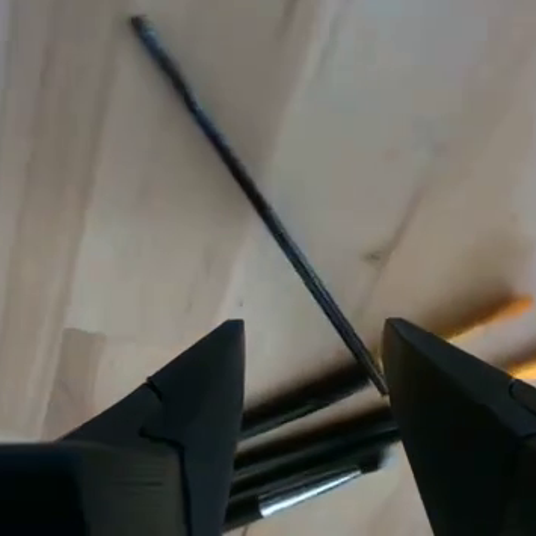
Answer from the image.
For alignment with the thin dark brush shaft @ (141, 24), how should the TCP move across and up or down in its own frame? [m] left by 0.043 metres, up by 0.067 metres
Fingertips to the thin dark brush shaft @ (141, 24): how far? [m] around 0.086 metres
